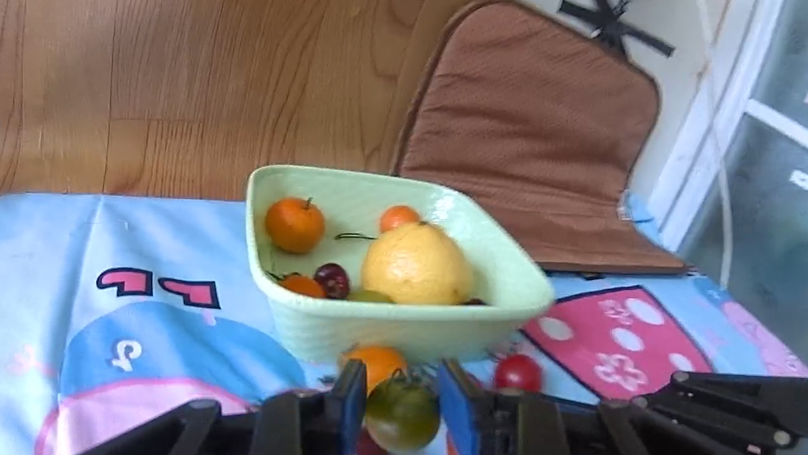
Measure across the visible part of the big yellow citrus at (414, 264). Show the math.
Physical span ≈ 6.2 cm
Edge pixels: (362, 264), (471, 264)
Apparent span = 471 - 362 = 109 px
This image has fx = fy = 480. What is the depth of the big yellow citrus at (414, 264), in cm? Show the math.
Distance from the camera = focal length · physical span / apparent span = 480 · 6.2 / 109 = 27.3 cm
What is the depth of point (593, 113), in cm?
52.6
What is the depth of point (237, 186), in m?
0.402
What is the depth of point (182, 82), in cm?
34.9
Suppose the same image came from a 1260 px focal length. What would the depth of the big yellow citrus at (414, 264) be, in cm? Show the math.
Distance from the camera = focal length · physical span / apparent span = 1260 · 6.2 / 109 = 71.7 cm
